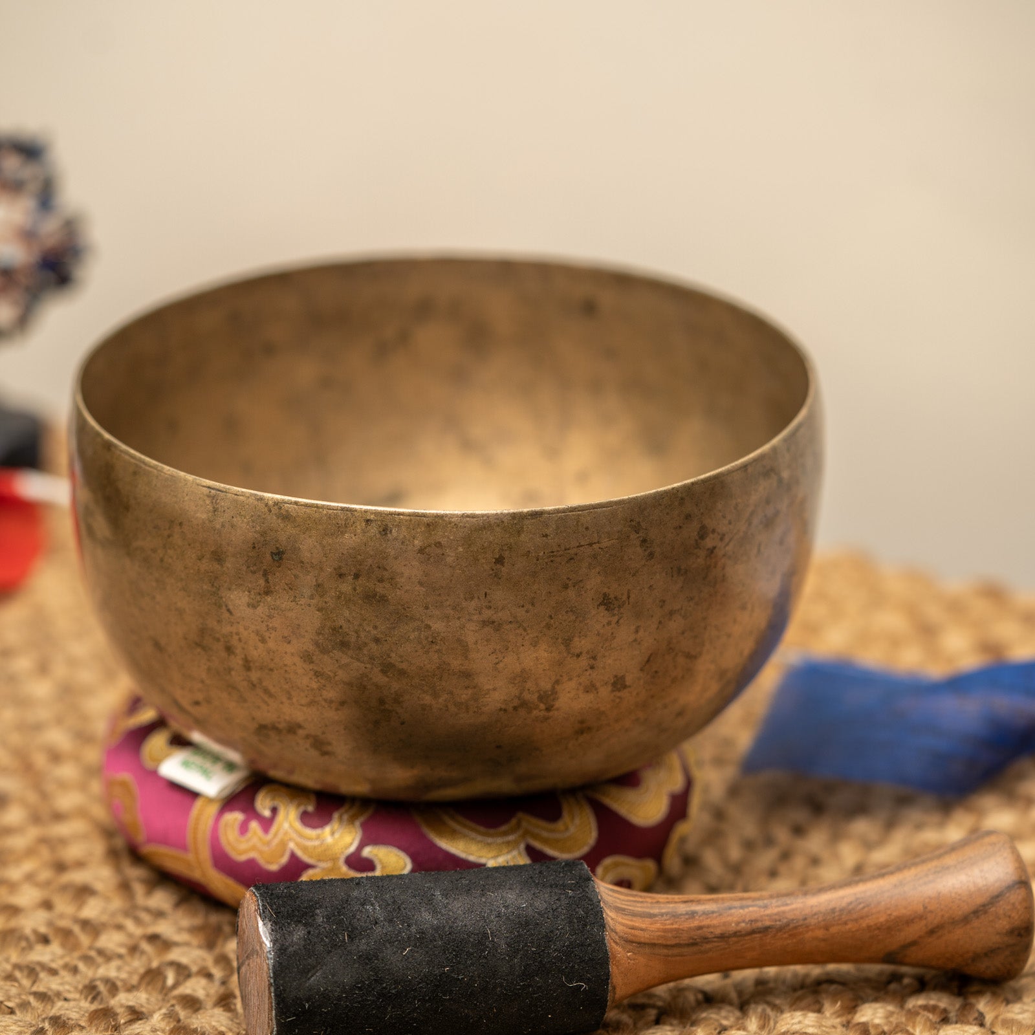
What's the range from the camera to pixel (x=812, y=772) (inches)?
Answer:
21.1
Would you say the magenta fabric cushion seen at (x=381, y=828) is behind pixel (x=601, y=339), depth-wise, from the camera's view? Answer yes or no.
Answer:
no
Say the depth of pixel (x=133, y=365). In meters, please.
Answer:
0.518
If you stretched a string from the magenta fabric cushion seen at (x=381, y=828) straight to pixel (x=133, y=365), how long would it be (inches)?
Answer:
5.7
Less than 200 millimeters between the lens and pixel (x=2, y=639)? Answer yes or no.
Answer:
no
